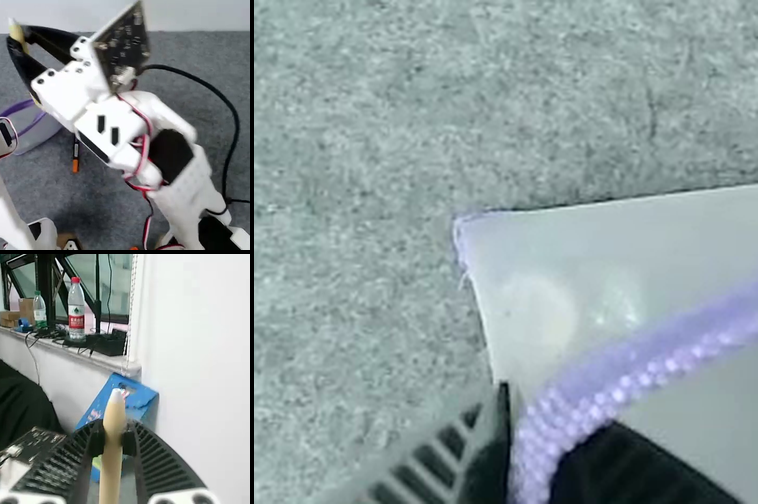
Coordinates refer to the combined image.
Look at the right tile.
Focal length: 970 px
Distance of the surface at <287, 212> from camera < 60 centimetres? Answer yes or no. Answer: Yes
Distance of the surface at <368, 449> from camera < 70 centimetres? Answer yes or no. Answer: Yes
Distance of the surface at <660, 110> from camera < 20 centimetres? Answer yes or no. Answer: No
